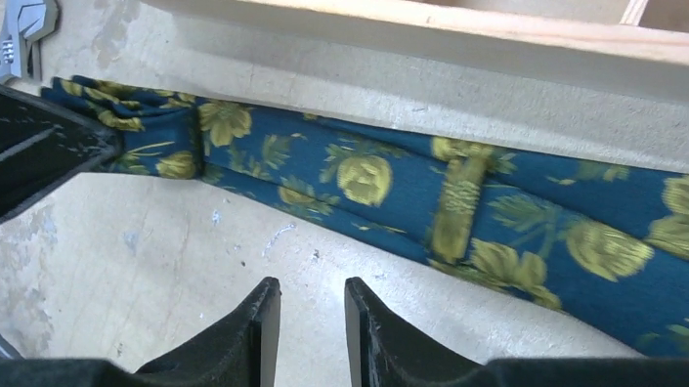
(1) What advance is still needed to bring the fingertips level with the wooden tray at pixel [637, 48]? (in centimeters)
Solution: 1.9 centimeters
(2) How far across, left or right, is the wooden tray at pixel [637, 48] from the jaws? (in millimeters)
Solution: right 80 millimeters
